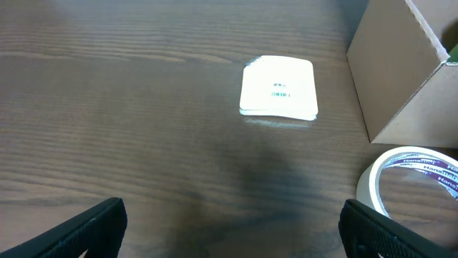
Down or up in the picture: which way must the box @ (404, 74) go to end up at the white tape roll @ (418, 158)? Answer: down
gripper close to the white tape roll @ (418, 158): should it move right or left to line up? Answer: right
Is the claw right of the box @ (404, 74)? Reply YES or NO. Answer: NO.
